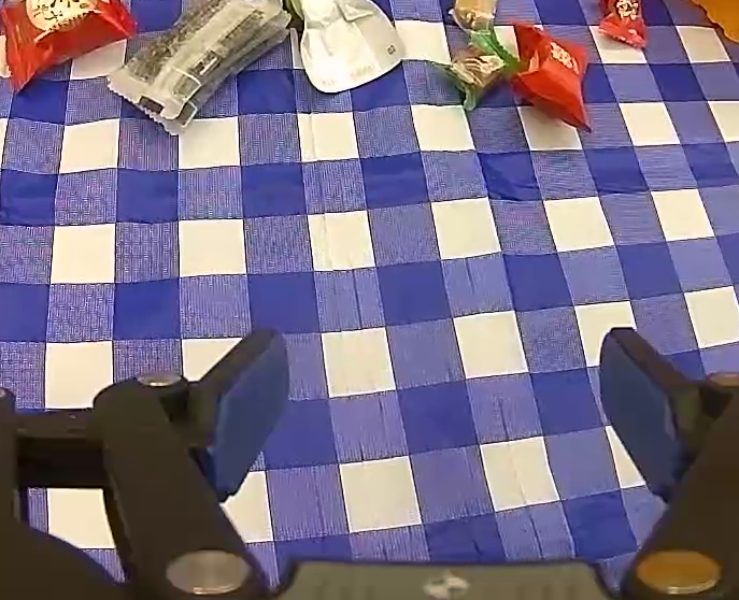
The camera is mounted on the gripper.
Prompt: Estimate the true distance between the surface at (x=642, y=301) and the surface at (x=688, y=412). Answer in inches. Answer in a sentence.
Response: The segment joining the surface at (x=642, y=301) and the surface at (x=688, y=412) has a length of 10.6 in.

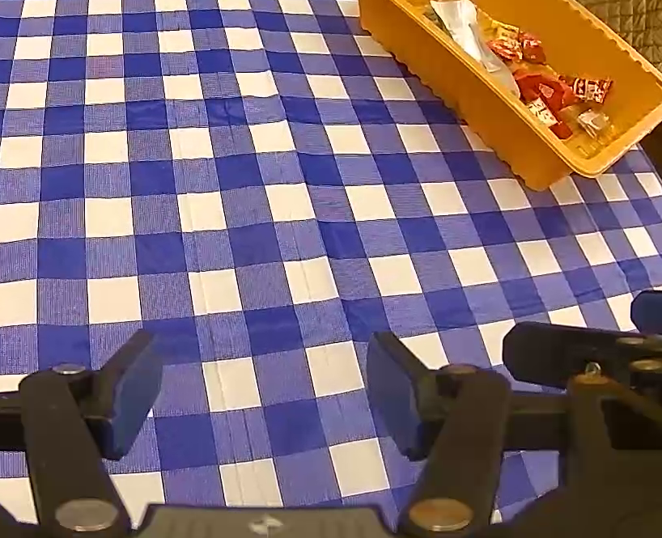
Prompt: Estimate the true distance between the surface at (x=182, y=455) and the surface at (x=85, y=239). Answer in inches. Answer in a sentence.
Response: The segment joining the surface at (x=182, y=455) and the surface at (x=85, y=239) has a length of 5.4 in.

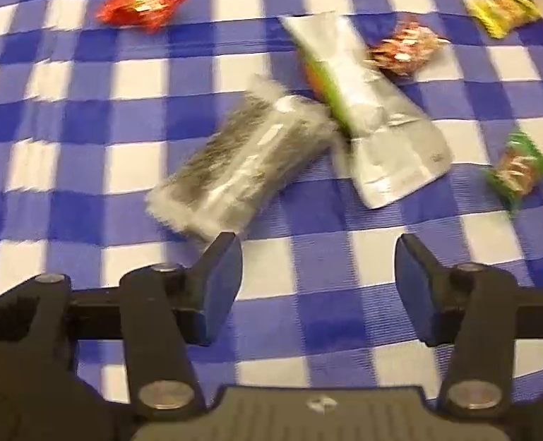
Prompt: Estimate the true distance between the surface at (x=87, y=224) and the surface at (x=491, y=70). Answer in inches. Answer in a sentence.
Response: The segment joining the surface at (x=87, y=224) and the surface at (x=491, y=70) has a length of 9.5 in.

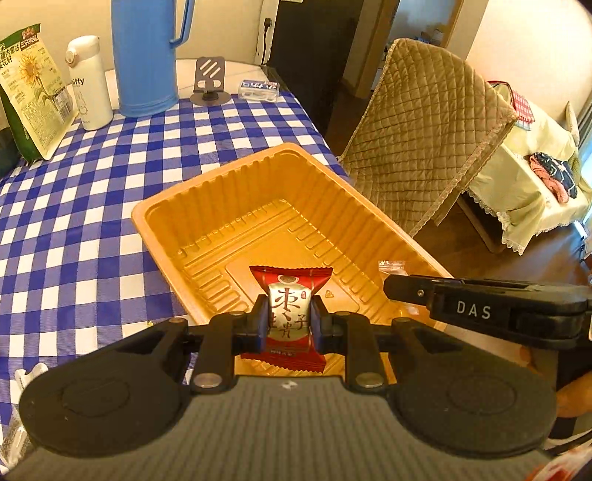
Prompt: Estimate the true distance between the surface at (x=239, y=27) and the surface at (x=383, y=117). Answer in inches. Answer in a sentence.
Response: The segment joining the surface at (x=239, y=27) and the surface at (x=383, y=117) has a length of 28.8 in.

